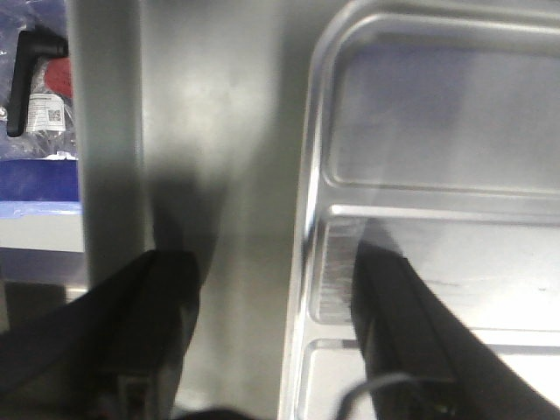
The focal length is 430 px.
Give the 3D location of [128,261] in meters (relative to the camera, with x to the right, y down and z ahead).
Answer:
(-0.040, 0.020, 0.122)

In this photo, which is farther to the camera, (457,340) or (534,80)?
(534,80)

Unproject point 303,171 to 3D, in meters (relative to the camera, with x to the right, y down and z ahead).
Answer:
(0.009, -0.005, 0.119)

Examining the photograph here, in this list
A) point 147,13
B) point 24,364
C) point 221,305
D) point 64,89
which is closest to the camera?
point 24,364

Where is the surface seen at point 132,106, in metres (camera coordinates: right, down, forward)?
(-0.036, -0.022, 0.113)

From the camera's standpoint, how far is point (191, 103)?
115mm

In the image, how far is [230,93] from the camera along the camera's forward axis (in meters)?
0.114

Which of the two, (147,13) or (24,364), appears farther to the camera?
(147,13)

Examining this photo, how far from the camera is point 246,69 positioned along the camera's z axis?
0.112 m

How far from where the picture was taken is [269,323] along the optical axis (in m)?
0.139

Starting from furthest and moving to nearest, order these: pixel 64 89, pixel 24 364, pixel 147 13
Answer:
1. pixel 64 89
2. pixel 147 13
3. pixel 24 364

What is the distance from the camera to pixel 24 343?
7.0 cm

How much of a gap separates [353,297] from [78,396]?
0.072 meters

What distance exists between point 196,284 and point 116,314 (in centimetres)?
3.2

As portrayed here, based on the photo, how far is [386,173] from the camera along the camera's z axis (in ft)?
0.385

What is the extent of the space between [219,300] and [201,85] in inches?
2.61

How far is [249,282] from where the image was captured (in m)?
0.134

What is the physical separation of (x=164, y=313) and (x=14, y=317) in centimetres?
13.6

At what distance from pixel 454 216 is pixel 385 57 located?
0.162ft

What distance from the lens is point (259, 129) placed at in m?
0.117

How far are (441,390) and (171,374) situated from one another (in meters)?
0.051

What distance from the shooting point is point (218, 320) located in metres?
0.139

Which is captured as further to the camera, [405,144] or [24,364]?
[405,144]
